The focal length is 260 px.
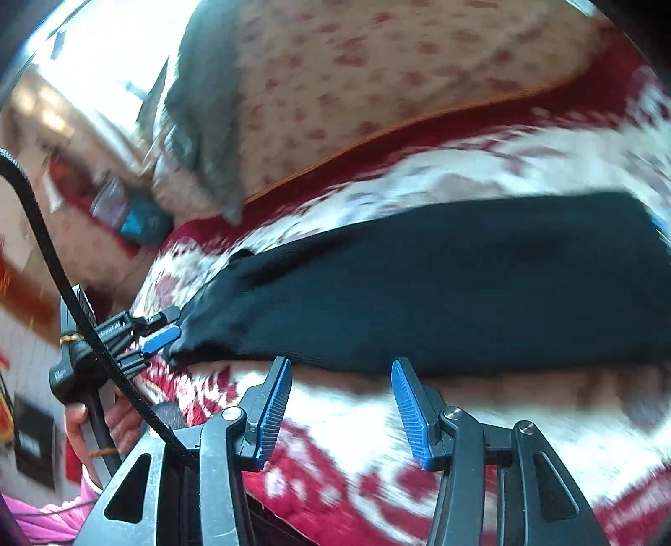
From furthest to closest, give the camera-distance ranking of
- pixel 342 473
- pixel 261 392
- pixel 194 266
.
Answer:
pixel 194 266, pixel 342 473, pixel 261 392

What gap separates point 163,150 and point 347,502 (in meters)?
0.986

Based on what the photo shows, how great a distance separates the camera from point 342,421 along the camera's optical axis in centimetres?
14.6

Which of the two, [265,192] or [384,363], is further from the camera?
[265,192]

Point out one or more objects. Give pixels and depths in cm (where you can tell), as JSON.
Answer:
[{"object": "pants", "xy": [440, 294], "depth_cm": 12.8}, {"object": "cable", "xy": [63, 294]}, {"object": "grey knitted garment", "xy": [209, 113], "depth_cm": 42.8}]

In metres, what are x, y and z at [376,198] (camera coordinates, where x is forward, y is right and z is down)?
(0.254, 0.041, -0.103)

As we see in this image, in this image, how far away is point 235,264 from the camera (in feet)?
1.006

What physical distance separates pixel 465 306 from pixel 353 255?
0.310ft

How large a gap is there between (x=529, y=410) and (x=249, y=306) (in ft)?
0.839

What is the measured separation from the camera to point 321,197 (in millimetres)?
375

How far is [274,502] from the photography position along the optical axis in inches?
6.04

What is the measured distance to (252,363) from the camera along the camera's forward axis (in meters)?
0.247

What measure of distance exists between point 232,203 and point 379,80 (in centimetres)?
43.1

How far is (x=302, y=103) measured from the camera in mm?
368

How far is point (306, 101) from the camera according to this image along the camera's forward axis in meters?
0.362

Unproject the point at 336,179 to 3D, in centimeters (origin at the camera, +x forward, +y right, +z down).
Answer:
(39.0, -0.2, -19.2)

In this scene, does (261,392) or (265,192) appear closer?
(261,392)

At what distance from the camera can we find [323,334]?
0.172 m
